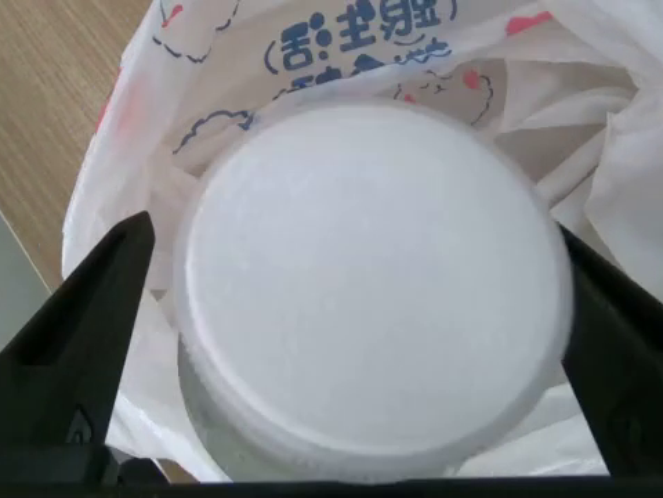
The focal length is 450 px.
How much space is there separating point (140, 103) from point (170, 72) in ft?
0.073

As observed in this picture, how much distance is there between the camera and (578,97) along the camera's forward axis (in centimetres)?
28.0

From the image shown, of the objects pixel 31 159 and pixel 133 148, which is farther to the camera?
pixel 31 159

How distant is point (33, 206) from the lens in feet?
0.800

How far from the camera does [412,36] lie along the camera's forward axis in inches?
10.53

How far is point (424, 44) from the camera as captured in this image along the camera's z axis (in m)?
0.268

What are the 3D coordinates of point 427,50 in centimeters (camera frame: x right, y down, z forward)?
(5.5, -11.5, 26.7)

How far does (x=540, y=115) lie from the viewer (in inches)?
11.10

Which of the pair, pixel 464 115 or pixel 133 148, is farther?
pixel 464 115

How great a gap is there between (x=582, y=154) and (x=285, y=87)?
173mm

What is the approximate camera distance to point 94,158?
16.9 centimetres

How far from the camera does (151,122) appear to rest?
0.626 ft

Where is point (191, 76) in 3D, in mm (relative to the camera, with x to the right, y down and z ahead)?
(-66, -81, 209)

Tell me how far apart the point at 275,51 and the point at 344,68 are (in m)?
0.044

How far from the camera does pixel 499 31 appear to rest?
26.6cm

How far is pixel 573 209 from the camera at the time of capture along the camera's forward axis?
0.256 metres

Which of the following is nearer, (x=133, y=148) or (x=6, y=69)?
(x=133, y=148)

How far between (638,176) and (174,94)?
0.231 meters

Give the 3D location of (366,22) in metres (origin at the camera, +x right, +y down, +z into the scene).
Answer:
(0.020, -0.131, 0.264)

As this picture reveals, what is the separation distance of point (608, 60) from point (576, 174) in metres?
0.061

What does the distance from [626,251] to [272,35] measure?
209 millimetres
